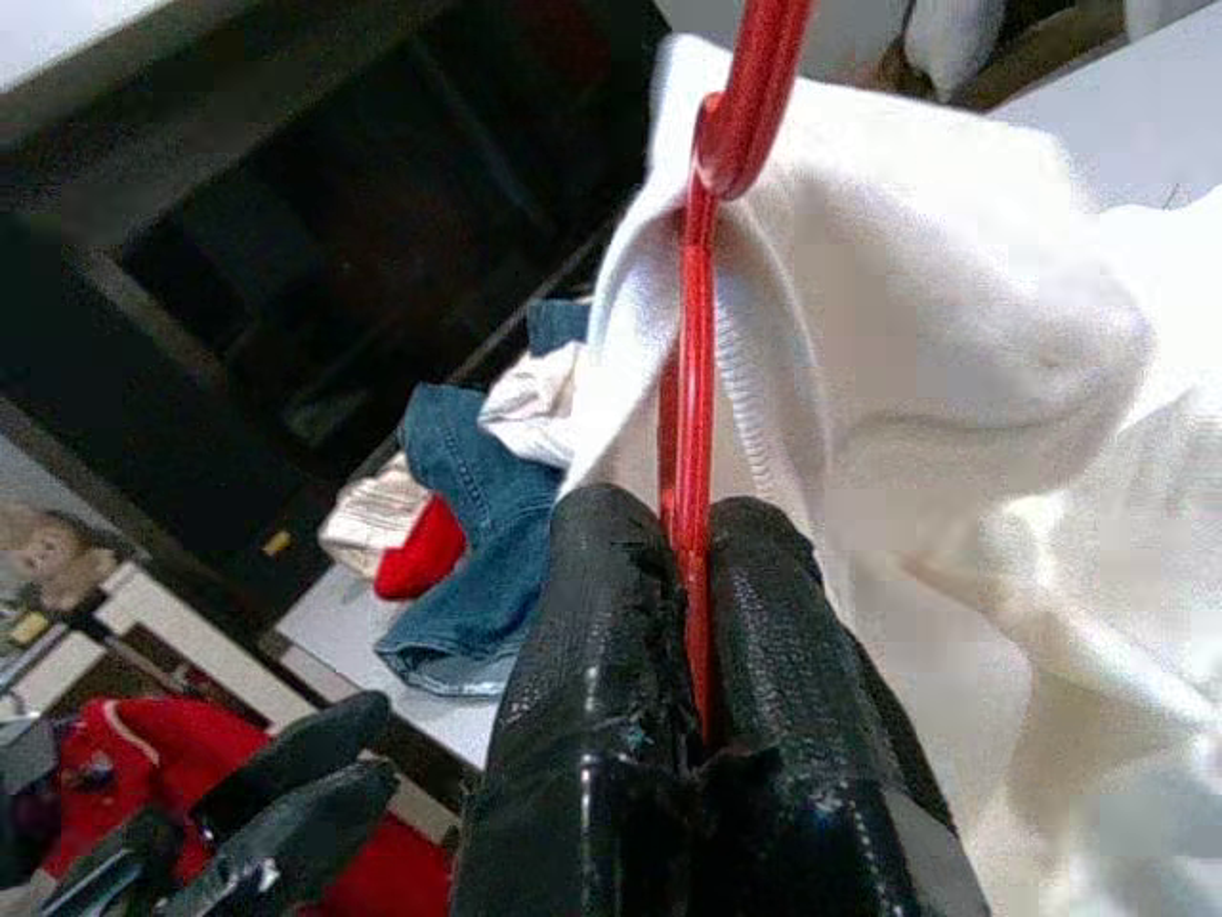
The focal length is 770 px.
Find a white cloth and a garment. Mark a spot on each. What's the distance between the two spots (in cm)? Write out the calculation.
White cloth: at (527, 405), depth ≈ 56.0 cm
Garment: at (455, 640), depth ≈ 52.8 cm
Gap across the image ≈ 16.9 cm
Depth gap = 56.0 - 52.8 = 3.2 cm
Distance = sqrt(gap across the image^2 + depth gap^2) = sqrt(16.9^2 + 3.2^2) = 17.2 cm
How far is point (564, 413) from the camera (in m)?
0.546
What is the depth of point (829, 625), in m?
0.068
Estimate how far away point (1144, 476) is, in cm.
25.3
